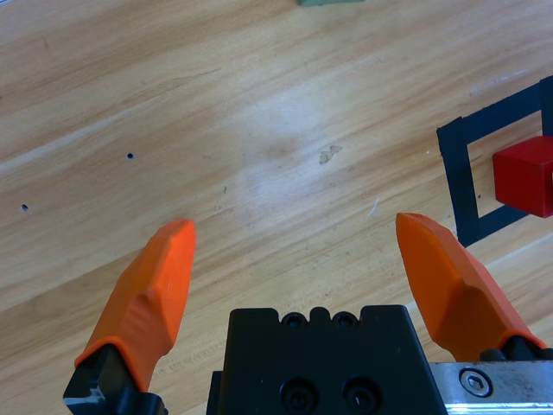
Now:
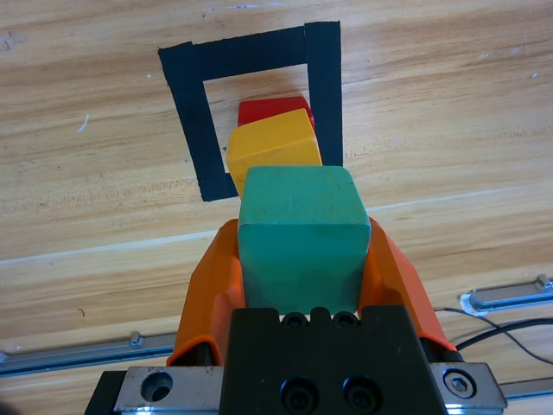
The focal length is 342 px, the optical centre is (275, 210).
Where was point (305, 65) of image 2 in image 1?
[539, 111]
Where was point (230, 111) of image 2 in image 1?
[485, 164]
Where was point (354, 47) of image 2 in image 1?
out of view
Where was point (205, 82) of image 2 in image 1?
[468, 145]
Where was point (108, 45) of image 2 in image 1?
[401, 136]
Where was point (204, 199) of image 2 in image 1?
[463, 245]
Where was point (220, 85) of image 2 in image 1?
[479, 144]
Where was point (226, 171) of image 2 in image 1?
[480, 216]
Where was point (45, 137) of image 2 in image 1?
[340, 228]
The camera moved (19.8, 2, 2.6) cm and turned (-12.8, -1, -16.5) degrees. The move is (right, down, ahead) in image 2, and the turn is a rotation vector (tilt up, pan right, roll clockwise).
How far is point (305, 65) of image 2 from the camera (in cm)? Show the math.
Same point in image 1: (539, 111)
Lens distortion: small
Corrected for the turn = (539, 111) rotated by (12.8, 1, 16.5) degrees = (598, 111)
Shift in x = 598 - 305 = 293 px
Pixels from centre = 598 - 275 = 323 px
Depth = (focal length × move right - pixels from centre × move ahead) / shift = (342 × 19.8 - 323 × 2.6) / 293 = (6771.6 - 839.8) / 293 = 5931.8 / 293 = 20.2 cm
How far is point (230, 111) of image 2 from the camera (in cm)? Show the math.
Same point in image 1: (485, 164)
Lens distortion: small
Corrected for the turn = (485, 164) rotated by (12.8, 1, 16.5) degrees = (517, 150)
Shift in x = 517 - 230 = 287 px
Pixels from centre = 517 - 275 = 242 px
Depth = (focal length × move right - pixels from centre × move ahead) / shift = (342 × 19.8 - 242 × 2.6) / 287 = (6771.6 - 629.2) / 287 = 6142.4 / 287 = 21.4 cm
